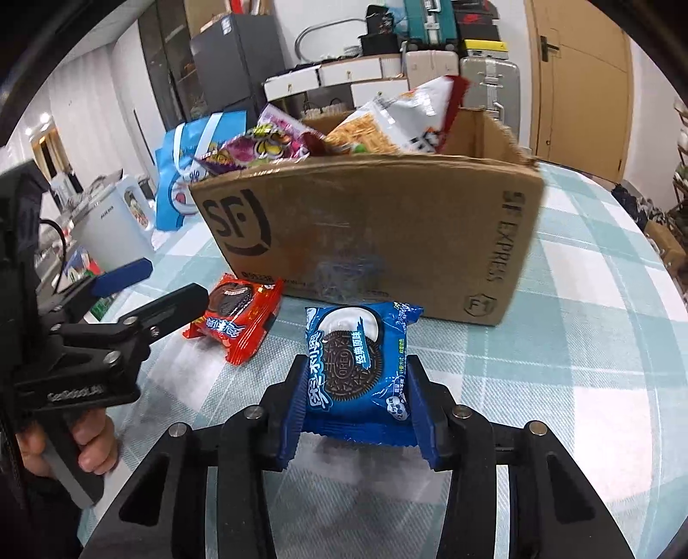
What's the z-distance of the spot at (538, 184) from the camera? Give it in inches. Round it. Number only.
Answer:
3
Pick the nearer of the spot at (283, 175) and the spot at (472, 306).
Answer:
spot at (283, 175)
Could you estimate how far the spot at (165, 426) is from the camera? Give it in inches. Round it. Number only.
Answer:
5
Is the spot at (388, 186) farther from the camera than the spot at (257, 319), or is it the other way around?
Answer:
spot at (257, 319)
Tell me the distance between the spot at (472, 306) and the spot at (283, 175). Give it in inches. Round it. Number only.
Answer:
5
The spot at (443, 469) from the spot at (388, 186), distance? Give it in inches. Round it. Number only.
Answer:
4
